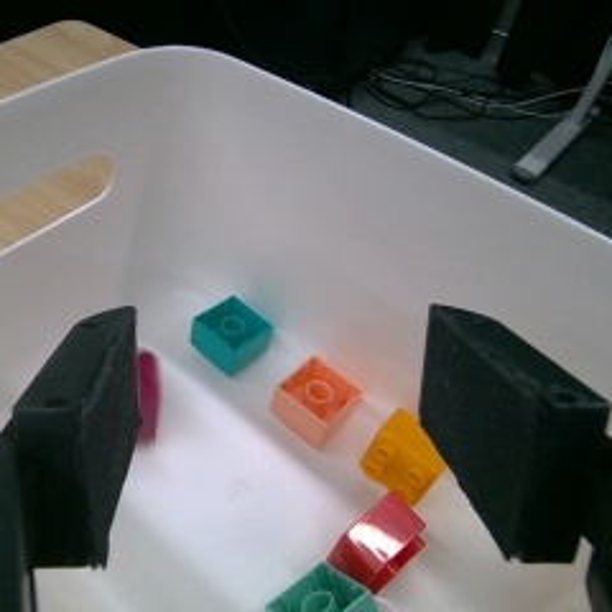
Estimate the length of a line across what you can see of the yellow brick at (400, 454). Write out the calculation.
True span ≈ 2.9 cm
Edges: (377, 435), (432, 480)
Apparent span = √((432 − 377)² + (480 − 435)²) = 71 px
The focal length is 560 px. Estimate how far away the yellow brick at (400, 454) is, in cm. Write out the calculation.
Distance from the camera = focal length × true span ÷ apparent span = 560 × 2.9 ÷ 71 = 22.9 cm
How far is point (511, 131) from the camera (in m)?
1.712
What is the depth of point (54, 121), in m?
0.220
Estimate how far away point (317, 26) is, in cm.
144.8
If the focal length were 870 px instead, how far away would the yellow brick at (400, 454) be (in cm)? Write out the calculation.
Distance from the camera = focal length × true span ÷ apparent span = 870 × 2.9 ÷ 71 = 35.5 cm
